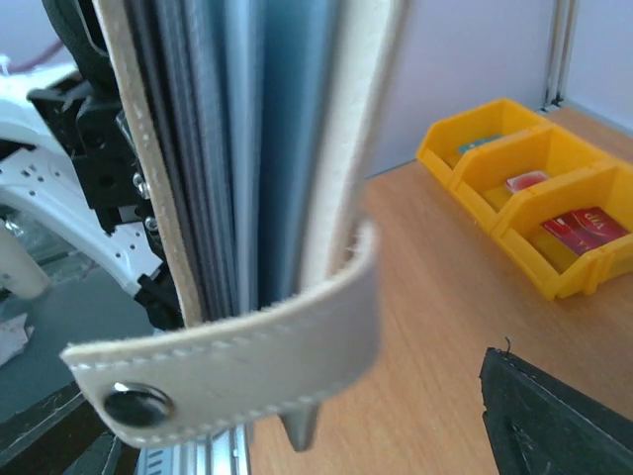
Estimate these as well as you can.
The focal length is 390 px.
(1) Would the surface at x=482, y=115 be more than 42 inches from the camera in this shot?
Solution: no
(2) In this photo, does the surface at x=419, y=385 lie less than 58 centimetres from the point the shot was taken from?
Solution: yes
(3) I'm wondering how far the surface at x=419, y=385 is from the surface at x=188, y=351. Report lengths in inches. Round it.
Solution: about 17 inches
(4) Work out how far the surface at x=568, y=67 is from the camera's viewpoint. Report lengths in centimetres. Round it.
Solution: about 75 centimetres
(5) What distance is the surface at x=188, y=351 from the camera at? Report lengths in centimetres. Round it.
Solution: about 6 centimetres
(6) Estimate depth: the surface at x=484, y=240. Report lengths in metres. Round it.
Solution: about 0.56 metres
